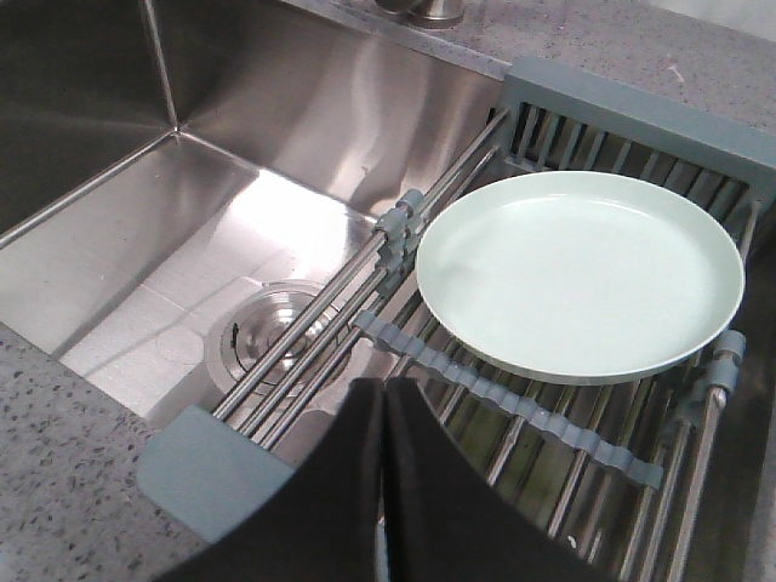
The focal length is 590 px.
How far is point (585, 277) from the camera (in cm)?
35.4
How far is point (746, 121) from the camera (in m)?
0.420
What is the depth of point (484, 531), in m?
0.067
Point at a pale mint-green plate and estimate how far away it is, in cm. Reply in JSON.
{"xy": [581, 270], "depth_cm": 35.6}
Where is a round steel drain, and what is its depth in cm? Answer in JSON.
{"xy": [261, 334], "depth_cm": 48.7}
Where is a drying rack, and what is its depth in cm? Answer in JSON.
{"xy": [631, 102], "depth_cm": 38.3}
